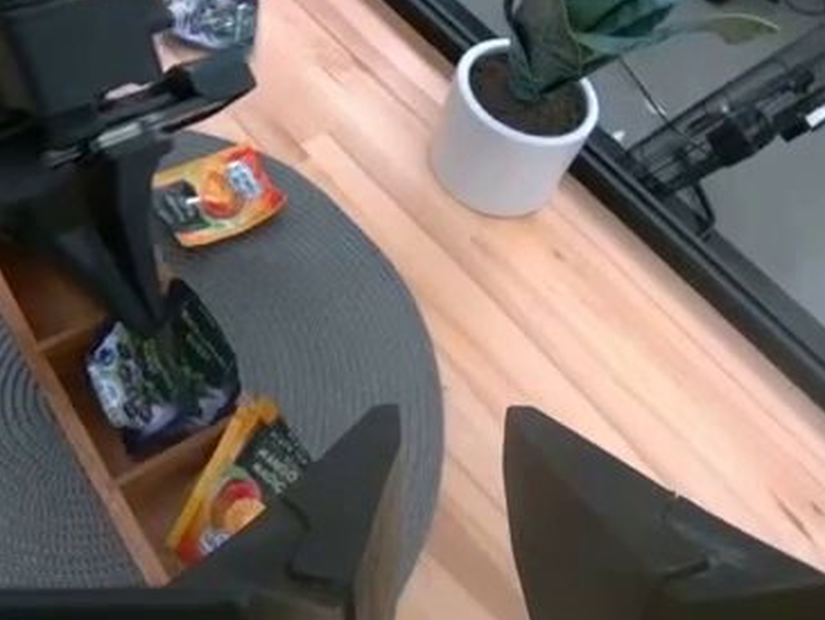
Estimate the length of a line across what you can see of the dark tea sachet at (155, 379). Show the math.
Real size ≈ 6.7 cm
Edges: (104, 415), (223, 333)
Apparent size = √((223 - 104)² + (415 - 333)²) = 145 px
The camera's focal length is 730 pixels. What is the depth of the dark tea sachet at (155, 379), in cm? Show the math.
Depth = focal length · real size / apparent size = 730 · 6.7 / 145 = 33.7 cm
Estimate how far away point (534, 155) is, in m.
0.453
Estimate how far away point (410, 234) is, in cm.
48.2
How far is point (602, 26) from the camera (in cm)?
40.8
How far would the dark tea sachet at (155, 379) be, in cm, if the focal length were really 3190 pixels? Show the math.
Depth = focal length · real size / apparent size = 3190 · 6.7 / 145 = 147.4 cm
